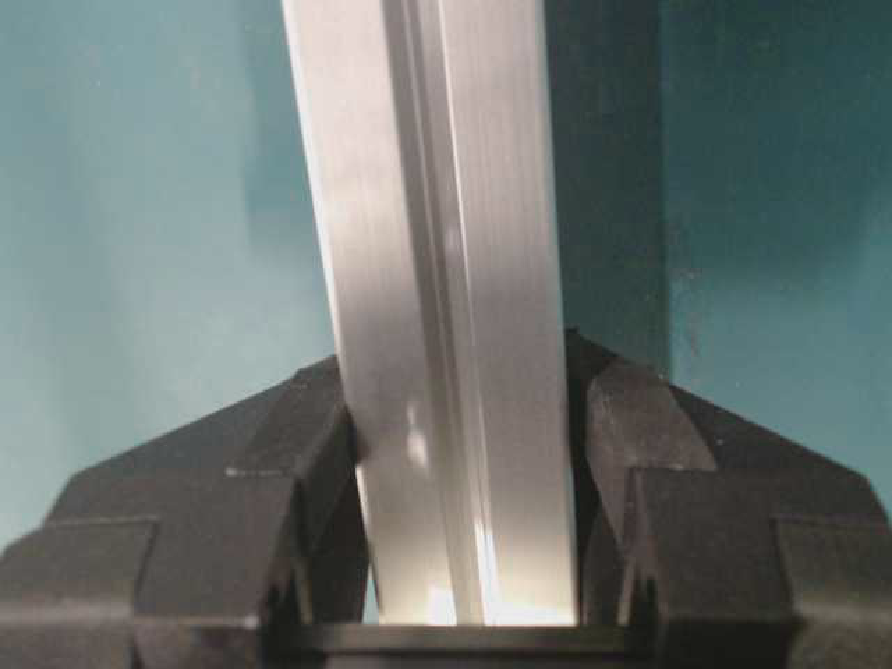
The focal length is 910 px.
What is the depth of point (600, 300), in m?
0.179
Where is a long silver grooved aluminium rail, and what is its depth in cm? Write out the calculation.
Position in the image: (423, 94)
Edge pixels: (333, 317), (558, 304)
Span in pixels = √((558 - 333)² + (317 - 304)²) = 225 px
True span ≈ 2.9 cm
Depth = focal length · true span / span in pixels = 910 · 2.9 / 225 = 11.7 cm
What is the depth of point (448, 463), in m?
0.123
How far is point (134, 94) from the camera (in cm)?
16.8
